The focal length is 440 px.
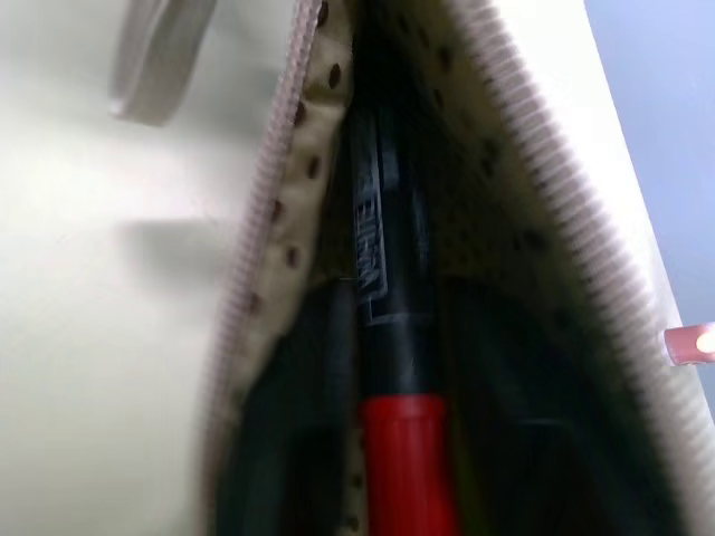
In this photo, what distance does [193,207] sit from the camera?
12.7 cm

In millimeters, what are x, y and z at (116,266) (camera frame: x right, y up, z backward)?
(-59, 0, -110)

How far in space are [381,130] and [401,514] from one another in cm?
8.0

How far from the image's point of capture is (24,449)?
9.6 cm

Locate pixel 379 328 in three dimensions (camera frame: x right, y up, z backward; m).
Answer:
(0.006, -0.012, -0.089)

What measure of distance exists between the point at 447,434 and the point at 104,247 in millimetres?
91

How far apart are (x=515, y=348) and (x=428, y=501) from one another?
3.3 cm

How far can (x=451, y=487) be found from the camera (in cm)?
8.1

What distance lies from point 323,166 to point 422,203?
0.078 feet

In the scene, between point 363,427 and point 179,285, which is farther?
point 179,285

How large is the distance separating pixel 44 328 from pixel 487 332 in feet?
0.31

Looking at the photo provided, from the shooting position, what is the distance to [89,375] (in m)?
0.10

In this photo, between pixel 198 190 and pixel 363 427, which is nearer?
pixel 363 427

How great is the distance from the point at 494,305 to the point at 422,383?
0.066 feet

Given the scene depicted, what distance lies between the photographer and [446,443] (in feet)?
0.27

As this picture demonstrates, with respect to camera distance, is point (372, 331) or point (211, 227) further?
point (211, 227)

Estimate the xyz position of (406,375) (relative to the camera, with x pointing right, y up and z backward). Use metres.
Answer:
(0.010, -0.021, -0.085)

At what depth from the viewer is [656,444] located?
0.06 meters

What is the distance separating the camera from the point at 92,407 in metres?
0.10

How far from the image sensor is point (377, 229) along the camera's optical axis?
96 millimetres

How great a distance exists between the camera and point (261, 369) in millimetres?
71
